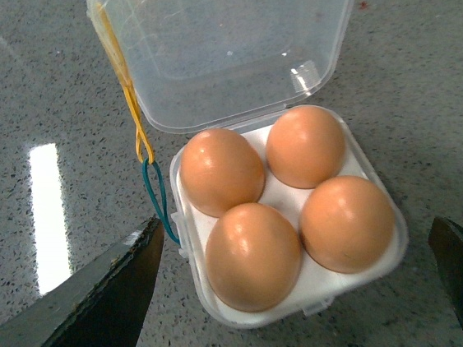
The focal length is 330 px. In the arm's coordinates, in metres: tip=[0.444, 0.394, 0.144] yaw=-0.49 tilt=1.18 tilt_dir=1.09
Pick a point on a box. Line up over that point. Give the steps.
Box: at (273, 312)
Where the gripper would land: (284, 266)
Error right in the image ≈ -0.005 m
Error up in the image ≈ -0.013 m
Image right, in the arm's axes = (cos(yaw), sin(yaw)) = (cos(-0.49), sin(-0.49)) = (0.882, -0.471)
Image up, in the arm's axes = (-sin(yaw), cos(yaw)) = (0.471, 0.882)
Move = error right * image right + error up * image up = -0.005 * (0.882, -0.471) + (-0.013) * (0.471, 0.882) = (-0.011, -0.009) m
New position = tip + move = (0.444, 0.394) + (-0.011, -0.009) = (0.433, 0.385) m
Length of the move = sqrt((-0.011)^2 + (-0.009)^2) = 0.014 m
Lined up before the move (within 0.02 m)? 0.014 < 0.02, so yes
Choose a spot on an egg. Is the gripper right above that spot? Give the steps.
Egg: at (252, 255)
Where the gripper would land: (284, 266)
Error right in the image ≈ -0.013 m
Error up in the image ≈ 0.002 m
Image right, in the arm's axes = (cos(yaw), sin(yaw)) = (cos(-0.49), sin(-0.49)) = (0.882, -0.471)
Image up, in the arm's axes = (-sin(yaw), cos(yaw)) = (0.471, 0.882)
Move = error right * image right + error up * image up = -0.013 * (0.882, -0.471) + 0.002 * (0.471, 0.882) = (-0.011, 0.008) m
New position = tip + move = (0.444, 0.394) + (-0.011, 0.008) = (0.433, 0.402) m
Length of the move = sqrt((-0.011)^2 + 0.008^2) = 0.014 m
Lined up (within 0.02 m)? 0.014 < 0.02, so yes
